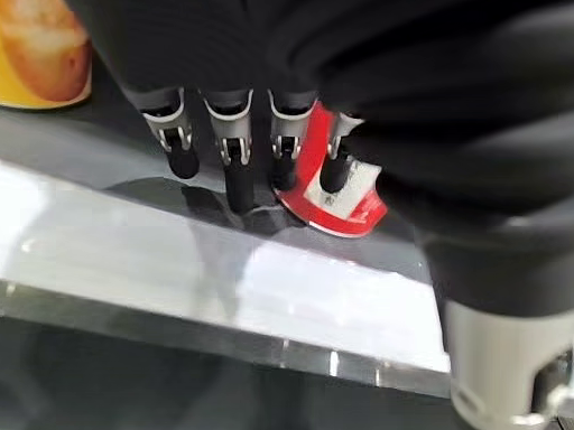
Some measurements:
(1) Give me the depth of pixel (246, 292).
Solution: 12.8 centimetres
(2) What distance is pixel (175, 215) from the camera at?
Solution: 12.4 centimetres
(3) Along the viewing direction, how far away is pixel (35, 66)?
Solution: 14.7 centimetres
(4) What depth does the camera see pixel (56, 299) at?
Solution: 10.9 centimetres
